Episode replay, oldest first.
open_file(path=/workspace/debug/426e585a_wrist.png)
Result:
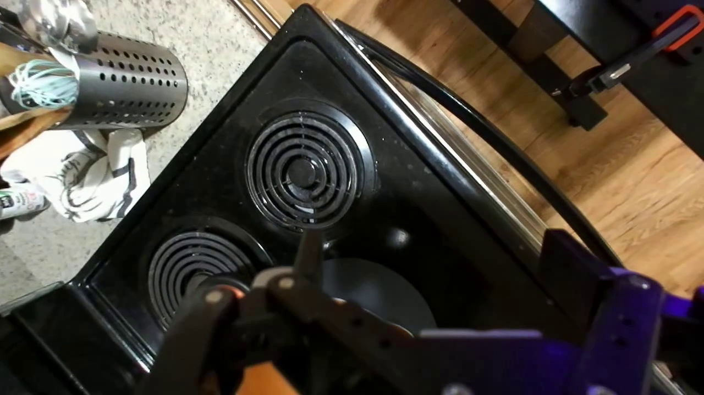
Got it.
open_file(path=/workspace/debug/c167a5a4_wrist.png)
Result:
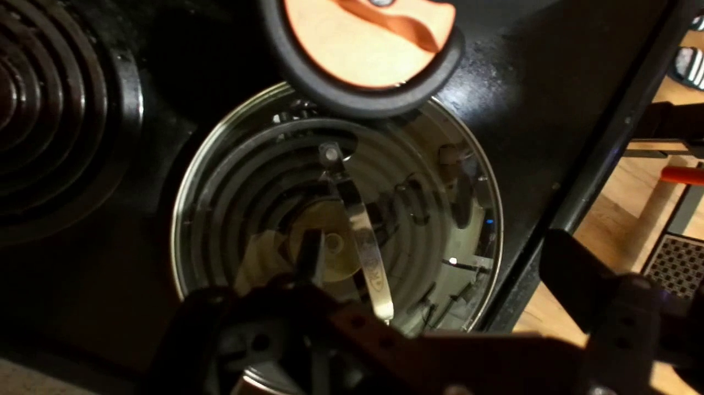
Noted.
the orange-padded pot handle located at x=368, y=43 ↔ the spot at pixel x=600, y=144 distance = 277 mm
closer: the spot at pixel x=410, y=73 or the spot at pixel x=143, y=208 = the spot at pixel x=410, y=73
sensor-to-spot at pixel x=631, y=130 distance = 336 mm
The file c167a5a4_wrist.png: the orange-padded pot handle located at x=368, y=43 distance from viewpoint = 142 mm
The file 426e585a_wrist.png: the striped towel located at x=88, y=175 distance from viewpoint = 622 mm
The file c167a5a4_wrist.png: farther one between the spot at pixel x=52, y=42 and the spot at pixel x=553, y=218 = the spot at pixel x=553, y=218
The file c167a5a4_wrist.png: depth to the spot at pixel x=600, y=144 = 334 mm
